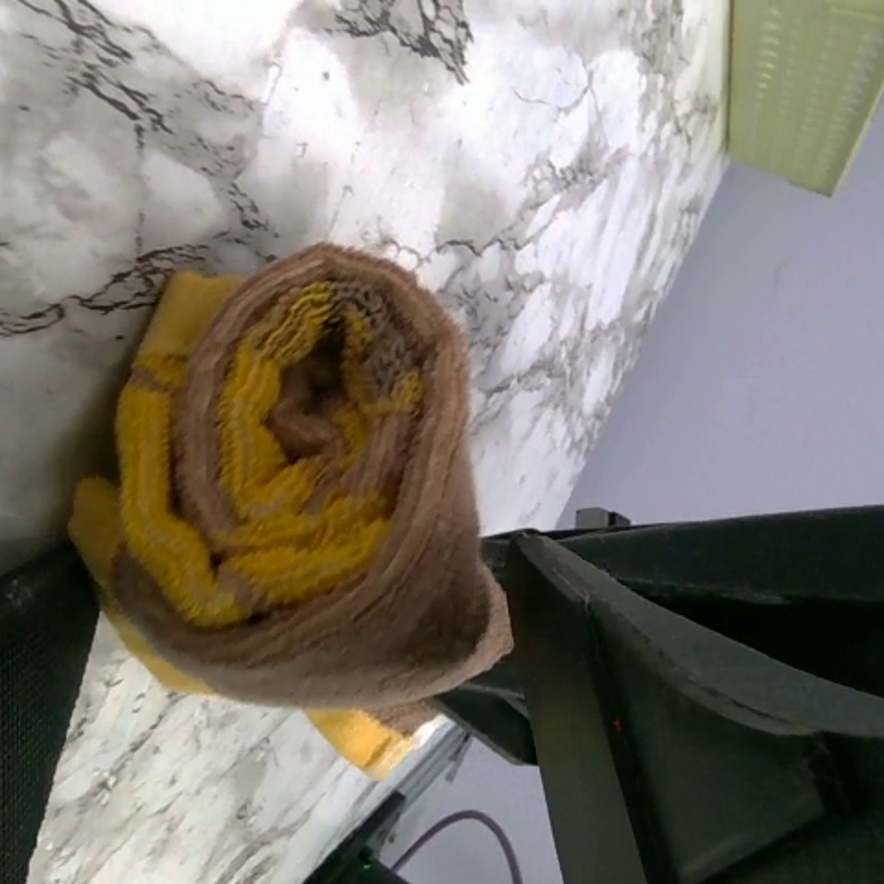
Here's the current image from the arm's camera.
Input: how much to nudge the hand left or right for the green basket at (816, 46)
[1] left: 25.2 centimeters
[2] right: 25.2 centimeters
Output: [2]
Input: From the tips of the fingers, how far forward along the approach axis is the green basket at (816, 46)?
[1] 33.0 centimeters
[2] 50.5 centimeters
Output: [1]
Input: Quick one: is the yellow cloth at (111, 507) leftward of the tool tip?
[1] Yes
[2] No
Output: [1]
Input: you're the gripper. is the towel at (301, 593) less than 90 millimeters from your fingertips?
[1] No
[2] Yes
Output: [2]
